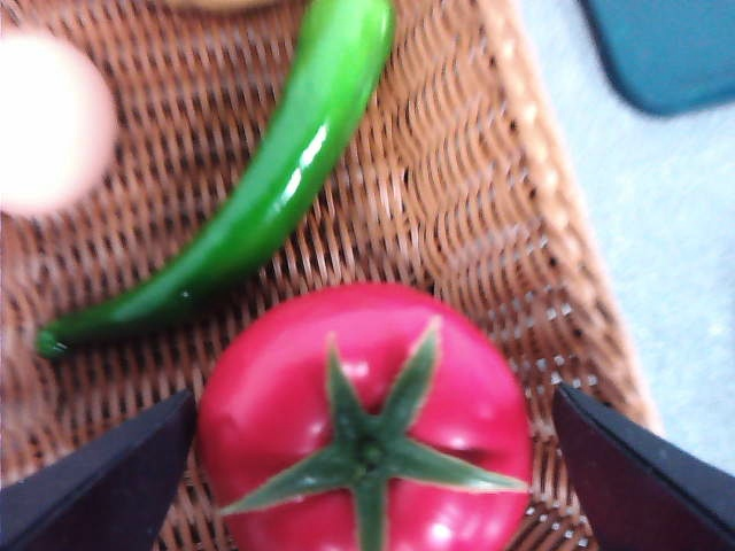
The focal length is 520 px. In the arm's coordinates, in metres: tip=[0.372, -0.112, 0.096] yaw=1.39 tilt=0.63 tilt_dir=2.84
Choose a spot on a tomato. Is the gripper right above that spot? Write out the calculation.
Tomato: pixel (368, 414)
Spot straight below the gripper: (380, 401)
Offset right in the picture ≈ -0.003 m
Offset up in the picture ≈ -0.004 m
Picture right, in the arm's axes = (cos(yaw), sin(yaw)) = (cos(1.39), sin(1.39)) = (0.180, 0.984)
Picture up, in the arm's axes = (-sin(yaw), cos(yaw)) = (-0.984, 0.180)
Move = offset right × picture right + offset up × picture up = -0.003 × (0.180, 0.984) + (-0.004) × (-0.984, 0.180) = (0.003, -0.004) m
New position = tip + move = (0.372, -0.112) + (0.003, -0.004) = (0.375, -0.116) m
Distance to move = √(0.003² + (-0.004)²) = 0.005 m
Lined up (within 0.02 m)? 0.005 < 0.02, so yes
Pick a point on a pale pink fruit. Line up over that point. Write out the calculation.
Pale pink fruit: pixel (45, 122)
Spot straight below the gripper: (380, 401)
Offset right in the picture ≈ -0.094 m
Offset up in the picture ≈ 0.079 m
Picture right, in the arm's axes = (cos(yaw), sin(yaw)) = (cos(1.39), sin(1.39)) = (0.180, 0.984)
Picture up, in the arm's axes = (-sin(yaw), cos(yaw)) = (-0.984, 0.180)
Move = offset right × picture right + offset up × picture up = -0.094 × (0.180, 0.984) + 0.079 × (-0.984, 0.180) = (-0.095, -0.078) m
New position = tip + move = (0.372, -0.112) + (-0.095, -0.078) = (0.277, -0.190) m
Distance to move = √((-0.095)² + (-0.078)²) = 0.123 m
Already lined up (within 0.02 m)? 0.123 ≥ 0.02, so no
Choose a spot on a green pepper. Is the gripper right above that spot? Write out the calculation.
Green pepper: pixel (276, 173)
Spot straight below the gripper: (380, 401)
Offset right in the picture ≈ -0.029 m
Offset up in the picture ≈ 0.072 m
Picture right, in the arm's axes = (cos(yaw), sin(yaw)) = (cos(1.39), sin(1.39)) = (0.180, 0.984)
Picture up, in the arm's axes = (-sin(yaw), cos(yaw)) = (-0.984, 0.180)
Move = offset right × picture right + offset up × picture up = -0.029 × (0.180, 0.984) + 0.072 × (-0.984, 0.180) = (-0.076, -0.016) m
New position = tip + move = (0.372, -0.112) + (-0.076, -0.016) = (0.296, -0.128) m
Distance to move = √((-0.076)² + (-0.016)²) = 0.078 m
Lined up (within 0.02 m)? 0.078 ≥ 0.02, so no
